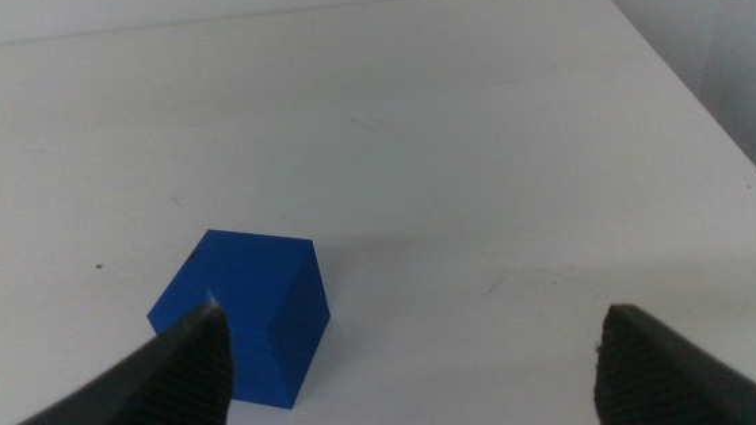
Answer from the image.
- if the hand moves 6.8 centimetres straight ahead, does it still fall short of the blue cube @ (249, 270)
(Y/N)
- Y.
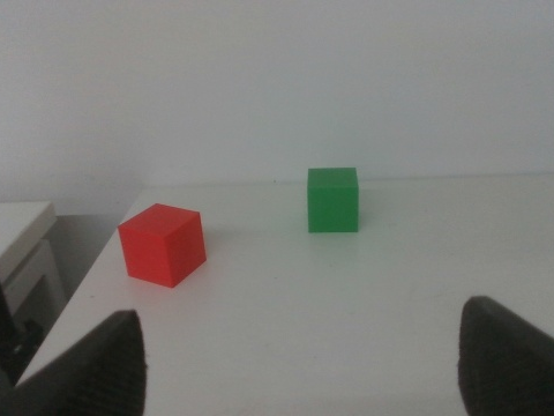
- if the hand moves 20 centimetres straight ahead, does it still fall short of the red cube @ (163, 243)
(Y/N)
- Y.
